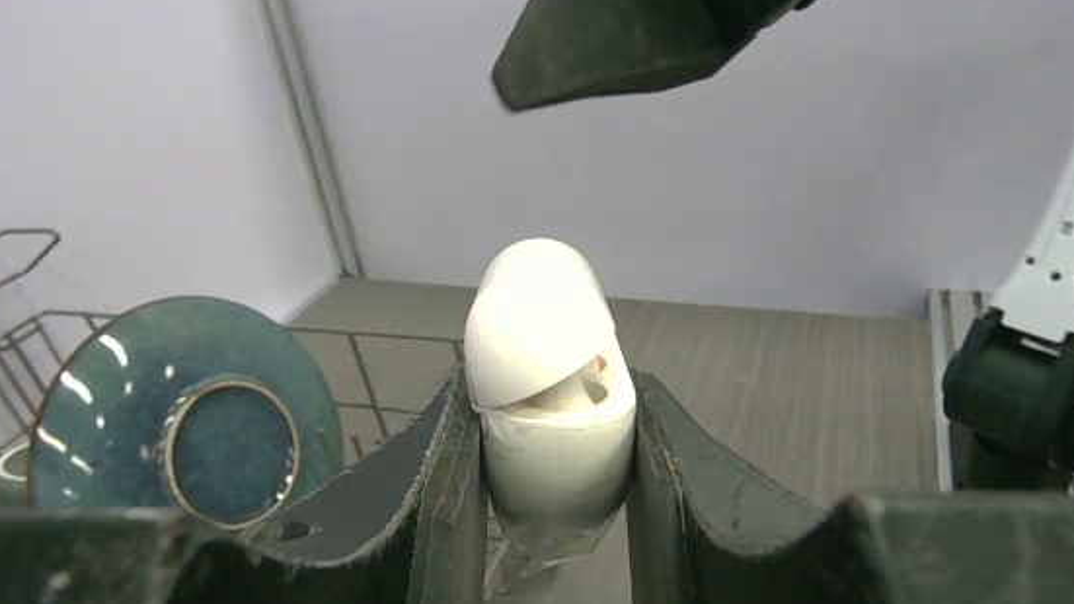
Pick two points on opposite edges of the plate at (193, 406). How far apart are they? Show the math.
Actual size ≈ 18.2 cm
Opposite edges: (47, 394), (337, 426)
Size in pixels = √((337 - 47)² + (426 - 394)²) = 292 px
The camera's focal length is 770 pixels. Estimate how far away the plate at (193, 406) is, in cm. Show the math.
Distance = focal length × actual size / size in pixels = 770 × 18.2 / 292 = 48.0 cm
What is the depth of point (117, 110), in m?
0.724
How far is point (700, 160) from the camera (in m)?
0.799
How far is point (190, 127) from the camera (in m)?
0.802
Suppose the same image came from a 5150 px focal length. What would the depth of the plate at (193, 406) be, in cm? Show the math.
Distance = focal length × actual size / size in pixels = 5150 × 18.2 / 292 = 321.0 cm
